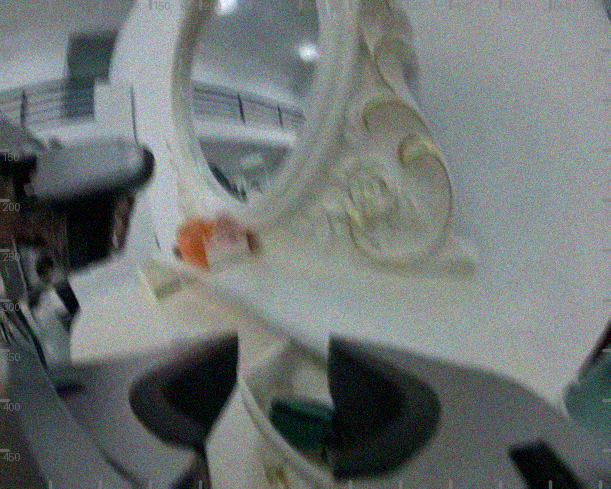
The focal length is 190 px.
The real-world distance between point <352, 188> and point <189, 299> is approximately 39.7 cm.
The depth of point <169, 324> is 28.5 cm.
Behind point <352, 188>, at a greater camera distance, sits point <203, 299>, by 16.5 cm.
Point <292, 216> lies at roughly 27.6 cm from the camera.
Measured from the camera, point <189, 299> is 36.5 cm away.
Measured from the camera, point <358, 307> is 17.3 cm away.
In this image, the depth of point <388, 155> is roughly 17.6 cm.
